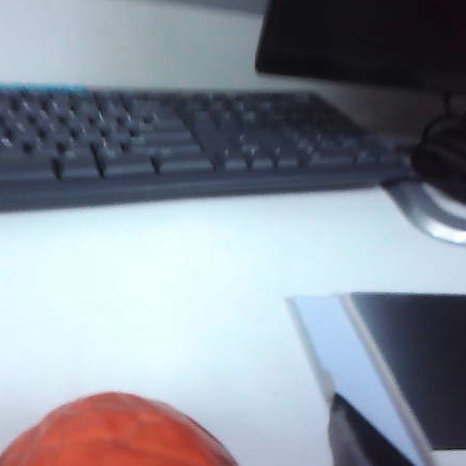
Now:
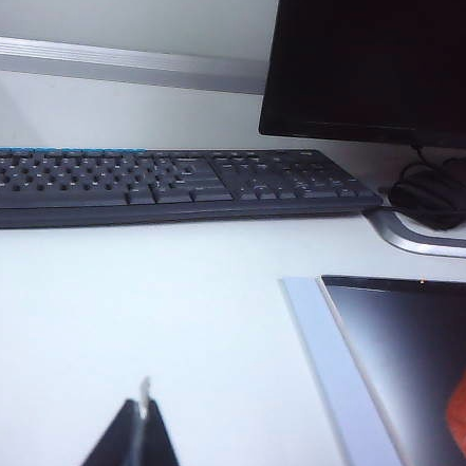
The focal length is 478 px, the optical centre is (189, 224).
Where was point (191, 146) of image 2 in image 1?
[150, 81]
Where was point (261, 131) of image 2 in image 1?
[259, 68]
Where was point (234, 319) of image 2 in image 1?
[228, 383]
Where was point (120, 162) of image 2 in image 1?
[49, 105]
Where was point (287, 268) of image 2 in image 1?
[296, 278]
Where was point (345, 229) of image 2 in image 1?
[361, 209]
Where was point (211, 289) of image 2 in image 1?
[190, 322]
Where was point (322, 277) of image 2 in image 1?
[352, 296]
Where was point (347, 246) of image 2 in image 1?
[369, 236]
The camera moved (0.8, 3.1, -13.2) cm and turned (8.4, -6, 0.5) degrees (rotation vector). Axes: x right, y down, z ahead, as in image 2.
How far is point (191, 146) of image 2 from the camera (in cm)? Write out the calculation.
Same point in image 1: (150, 81)
Lens distortion: small
Corrected for the turn = (150, 81) rotated by (-8.4, 6, -0.5) degrees = (200, 155)
Parallax in x = 200 - 191 = 9 px, too small to triangulate
Depth by eye: about 59.3 cm
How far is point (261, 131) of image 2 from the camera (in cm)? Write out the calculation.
Same point in image 1: (259, 68)
Lens distortion: small
Corrected for the turn = (259, 68) rotated by (-8.4, 6, -0.5) degrees = (307, 139)
Parallax in x = 307 - 261 = 46 px
Pixels from centre = 307 - 189 = 118 px
Depth = (focal length * move right - pixels from centre * move ahead) / parallax = (478 * 0.8 - 118 * (-13.2)) / 46 = (382.4 - (-1557.6)) / 46 = 1940 / 46 = 42.2 cm
